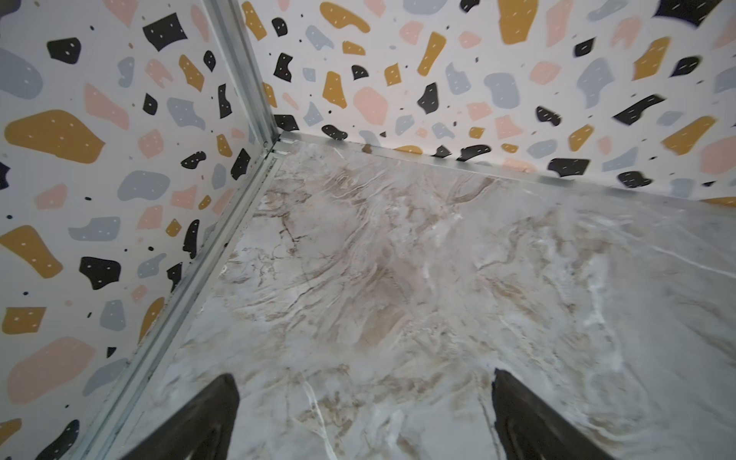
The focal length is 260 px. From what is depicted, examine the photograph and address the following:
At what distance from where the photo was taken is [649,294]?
314 millimetres

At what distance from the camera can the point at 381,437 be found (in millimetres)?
246

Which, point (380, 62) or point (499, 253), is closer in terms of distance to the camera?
point (499, 253)

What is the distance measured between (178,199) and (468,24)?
0.429 meters

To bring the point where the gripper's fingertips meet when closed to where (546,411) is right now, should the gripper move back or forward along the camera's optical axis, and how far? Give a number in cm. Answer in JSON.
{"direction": "back", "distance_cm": 2.4}

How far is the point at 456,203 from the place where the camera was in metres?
0.389

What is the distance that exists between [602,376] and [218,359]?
16.02 inches

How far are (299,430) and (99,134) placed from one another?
33.7 cm

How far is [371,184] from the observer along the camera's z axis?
41.0 cm

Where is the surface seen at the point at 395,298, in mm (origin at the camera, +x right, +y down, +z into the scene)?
(39, 67, 315)

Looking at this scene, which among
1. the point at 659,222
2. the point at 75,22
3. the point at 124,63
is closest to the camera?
the point at 75,22

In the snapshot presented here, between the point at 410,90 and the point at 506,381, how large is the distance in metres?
0.397

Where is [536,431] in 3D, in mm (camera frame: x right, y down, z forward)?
(46, 48, 69)

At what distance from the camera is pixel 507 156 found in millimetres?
434

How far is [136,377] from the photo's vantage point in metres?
0.304

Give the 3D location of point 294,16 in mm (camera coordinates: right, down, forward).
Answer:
(-93, -281, 347)

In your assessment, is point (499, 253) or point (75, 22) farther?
point (499, 253)

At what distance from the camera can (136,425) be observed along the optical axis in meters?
0.252

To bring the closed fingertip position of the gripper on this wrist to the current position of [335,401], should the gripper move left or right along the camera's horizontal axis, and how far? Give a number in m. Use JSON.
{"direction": "left", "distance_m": 0.028}

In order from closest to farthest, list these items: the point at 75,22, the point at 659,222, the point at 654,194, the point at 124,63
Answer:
the point at 75,22, the point at 124,63, the point at 659,222, the point at 654,194

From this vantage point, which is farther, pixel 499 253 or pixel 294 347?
pixel 499 253

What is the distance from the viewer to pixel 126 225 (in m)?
0.298

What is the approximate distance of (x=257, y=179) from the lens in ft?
1.426

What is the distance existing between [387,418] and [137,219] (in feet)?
1.152

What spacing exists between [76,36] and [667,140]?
0.687m

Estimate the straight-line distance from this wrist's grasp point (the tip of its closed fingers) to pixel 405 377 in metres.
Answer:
0.200

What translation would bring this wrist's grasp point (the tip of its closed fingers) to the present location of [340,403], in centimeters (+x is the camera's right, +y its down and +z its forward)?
(-2.4, 10.3, 16.5)
